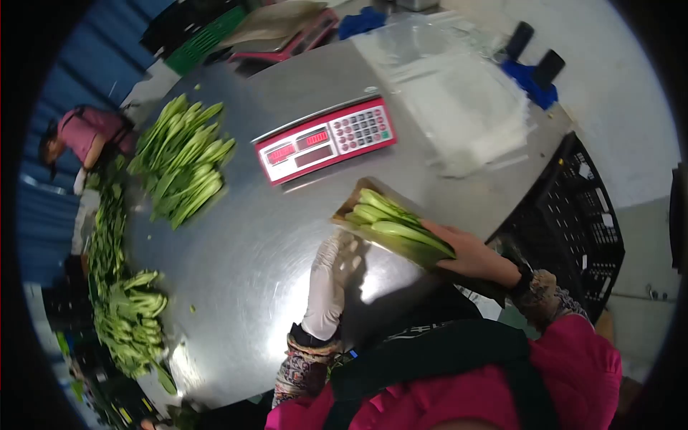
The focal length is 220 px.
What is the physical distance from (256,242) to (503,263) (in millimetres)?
527

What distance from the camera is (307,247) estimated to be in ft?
1.62

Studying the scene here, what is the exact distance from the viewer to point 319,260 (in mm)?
316

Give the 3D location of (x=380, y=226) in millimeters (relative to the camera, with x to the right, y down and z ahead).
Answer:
(51, 15, 373)

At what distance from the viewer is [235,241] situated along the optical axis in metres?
0.52

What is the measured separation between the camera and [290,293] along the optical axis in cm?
47.0

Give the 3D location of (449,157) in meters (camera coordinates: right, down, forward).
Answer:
(0.223, -0.136, 0.450)

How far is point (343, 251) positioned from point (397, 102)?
0.38 meters

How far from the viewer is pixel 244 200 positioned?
0.55 metres

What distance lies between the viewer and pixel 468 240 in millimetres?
312

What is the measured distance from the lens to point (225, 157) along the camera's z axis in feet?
1.84

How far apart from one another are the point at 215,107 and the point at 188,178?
25.7cm

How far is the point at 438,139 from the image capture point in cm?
45.8

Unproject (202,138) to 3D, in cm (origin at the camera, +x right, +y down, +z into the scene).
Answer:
(-42.7, -22.9, 49.5)

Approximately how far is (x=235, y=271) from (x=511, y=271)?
1.950 ft

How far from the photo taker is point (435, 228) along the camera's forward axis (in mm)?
345
